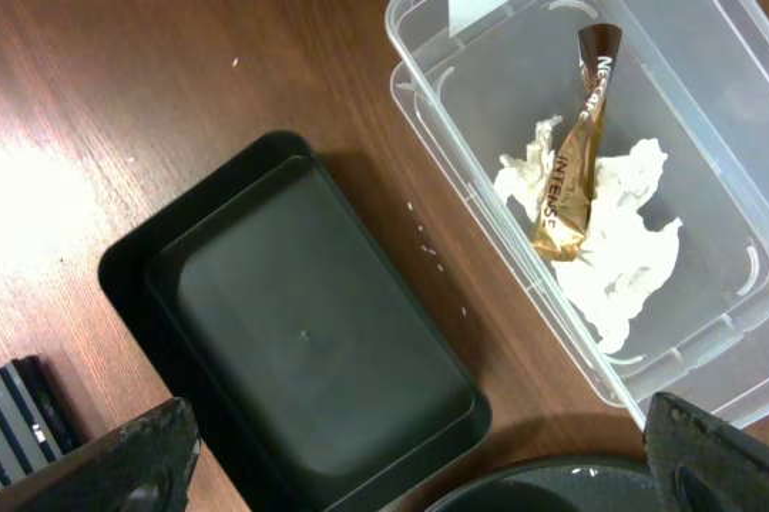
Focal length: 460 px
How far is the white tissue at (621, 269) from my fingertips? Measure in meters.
Around 0.29 meters.
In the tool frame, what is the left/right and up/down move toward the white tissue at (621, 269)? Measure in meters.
Right: 0.14 meters, down: 0.09 meters.
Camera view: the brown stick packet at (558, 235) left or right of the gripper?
Right.
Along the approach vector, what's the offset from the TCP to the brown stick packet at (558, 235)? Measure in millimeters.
Around 237 millimeters.
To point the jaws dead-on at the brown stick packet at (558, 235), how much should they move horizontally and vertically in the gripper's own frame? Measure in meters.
Right: 0.10 meters, down: 0.06 meters.
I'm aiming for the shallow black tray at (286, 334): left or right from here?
Left.
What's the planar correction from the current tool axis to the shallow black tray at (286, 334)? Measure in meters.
Left: 0.11 meters, down: 0.15 meters.
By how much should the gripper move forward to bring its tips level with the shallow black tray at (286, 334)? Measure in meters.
Around 0.23 meters.
